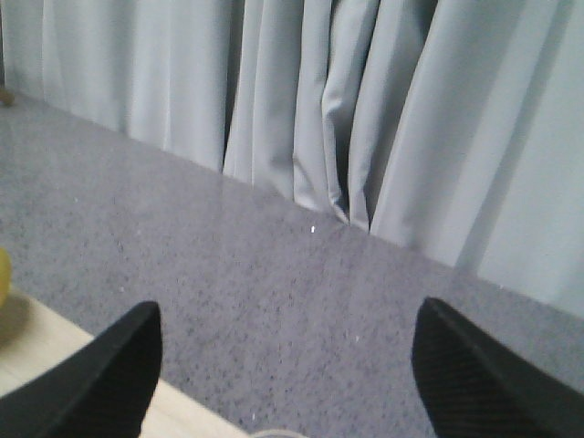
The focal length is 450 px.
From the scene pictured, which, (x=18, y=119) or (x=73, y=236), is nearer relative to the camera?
(x=73, y=236)

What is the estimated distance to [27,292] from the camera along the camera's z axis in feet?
1.144

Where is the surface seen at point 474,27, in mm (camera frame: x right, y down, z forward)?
(174, -176, 438)

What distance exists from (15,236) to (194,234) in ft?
0.535

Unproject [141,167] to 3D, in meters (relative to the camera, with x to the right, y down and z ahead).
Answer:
(-0.209, -0.057, 0.611)

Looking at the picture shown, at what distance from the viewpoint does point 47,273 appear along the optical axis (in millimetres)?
375

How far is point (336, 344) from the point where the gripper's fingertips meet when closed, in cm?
25.7

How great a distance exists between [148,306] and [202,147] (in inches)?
22.01

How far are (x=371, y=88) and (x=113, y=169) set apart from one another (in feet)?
1.147

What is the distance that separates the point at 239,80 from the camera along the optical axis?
0.587 meters

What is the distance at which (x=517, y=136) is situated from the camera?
0.477m

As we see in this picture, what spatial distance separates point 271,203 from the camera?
0.580 meters

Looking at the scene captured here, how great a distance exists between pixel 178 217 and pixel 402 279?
10.03 inches

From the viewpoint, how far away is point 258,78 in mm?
546

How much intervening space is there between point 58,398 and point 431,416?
8.2 centimetres

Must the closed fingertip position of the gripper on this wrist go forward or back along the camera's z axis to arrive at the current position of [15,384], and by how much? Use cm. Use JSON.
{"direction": "forward", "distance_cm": 13.6}

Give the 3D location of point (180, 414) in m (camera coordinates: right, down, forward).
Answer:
(-0.065, 0.116, 0.255)

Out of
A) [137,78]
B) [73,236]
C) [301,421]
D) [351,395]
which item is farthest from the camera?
[137,78]

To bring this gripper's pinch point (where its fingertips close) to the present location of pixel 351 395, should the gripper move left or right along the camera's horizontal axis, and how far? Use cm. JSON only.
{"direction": "right", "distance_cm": 3.9}

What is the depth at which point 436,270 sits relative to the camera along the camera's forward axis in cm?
49.8

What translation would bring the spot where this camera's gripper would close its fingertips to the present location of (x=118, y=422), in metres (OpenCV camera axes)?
(-0.035, 0.010, -0.029)

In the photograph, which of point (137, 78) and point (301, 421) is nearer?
point (301, 421)

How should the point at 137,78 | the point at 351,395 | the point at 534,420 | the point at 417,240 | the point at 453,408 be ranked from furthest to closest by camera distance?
the point at 137,78 → the point at 417,240 → the point at 351,395 → the point at 453,408 → the point at 534,420

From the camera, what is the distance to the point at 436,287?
46.6cm

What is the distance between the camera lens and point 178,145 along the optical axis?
0.669m

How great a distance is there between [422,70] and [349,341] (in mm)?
280

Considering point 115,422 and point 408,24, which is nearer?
point 115,422
